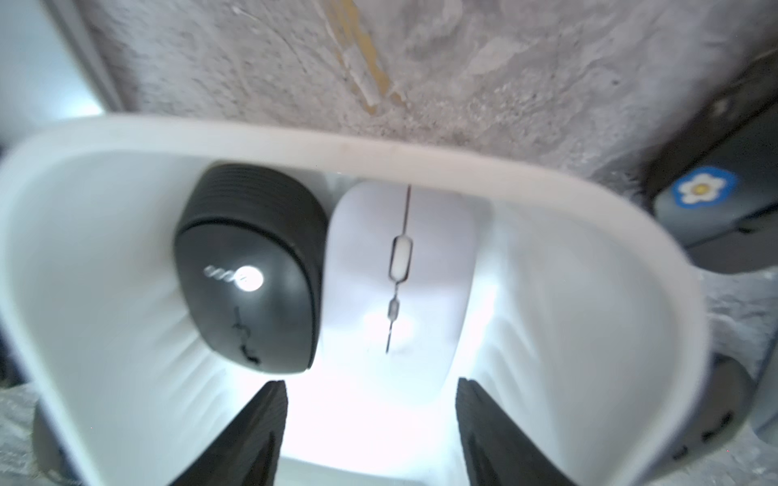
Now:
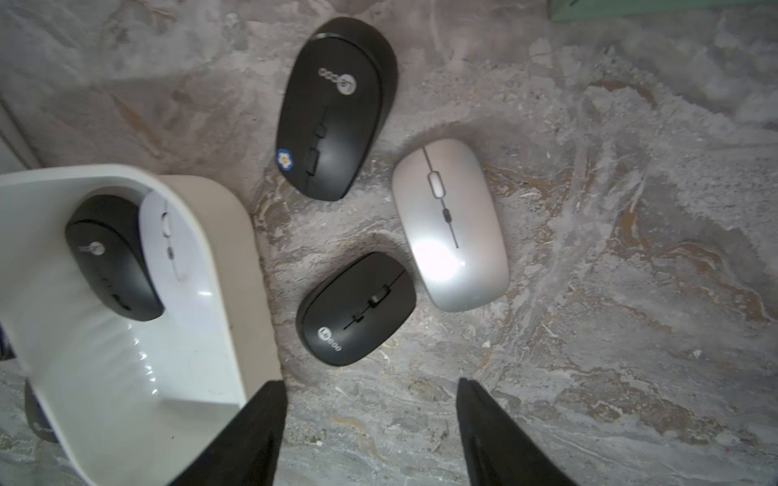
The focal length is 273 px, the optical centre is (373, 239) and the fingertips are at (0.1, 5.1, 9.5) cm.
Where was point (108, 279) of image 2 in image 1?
[249, 326]
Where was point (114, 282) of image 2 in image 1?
[254, 331]
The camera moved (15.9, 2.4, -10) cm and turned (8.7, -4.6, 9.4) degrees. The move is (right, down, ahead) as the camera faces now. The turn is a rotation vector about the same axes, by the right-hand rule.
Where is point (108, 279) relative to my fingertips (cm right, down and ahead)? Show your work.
Same point in image 1: (249, 326)
Lens distortion: small
With the camera's turn undone = (249, 326) rotated by (-8.7, 4.6, -9.4) degrees = (287, 389)
Parallax in x = 287 - 108 = 179 px
Pixels from centre = 287 - 373 = -86 px
Depth = (focal length * move right - pixels from centre * move ahead) / parallax = (273 * 15.9 - (-86) * (-10)) / 179 = (4340.7 - 860) / 179 = 3480.7 / 179 = 19.4 cm
Right of the camera ≈ -18.9 cm
Down from the camera ≈ 2.7 cm
Offset = (right, down, depth) - fingertips = (-18.9, 2.7, 19.4) - (0.1, 5.1, 9.5) = (-19.0, -2.4, 9.9) cm
If I closed now, would that point be between the fingertips? no
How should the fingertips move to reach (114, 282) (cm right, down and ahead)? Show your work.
Same point in image 1: (254, 331)
Lens distortion: small
With the camera's turn undone = (254, 331) rotated by (-8.7, 4.6, -9.4) degrees = (292, 394)
Parallax in x = 292 - 114 = 178 px
Pixels from centre = 292 - 373 = -81 px
Depth = (focal length * move right - pixels from centre * move ahead) / parallax = (273 * 15.9 - (-81) * (-10)) / 178 = (4340.7 - 810) / 178 = 3530.7 / 178 = 19.8 cm
Right of the camera ≈ -18.9 cm
Down from the camera ≈ 2.9 cm
Offset = (right, down, depth) - fingertips = (-18.9, 2.9, 19.8) - (0.1, 5.1, 9.5) = (-19.0, -2.2, 10.3) cm
If I closed now, would that point be between the fingertips? no
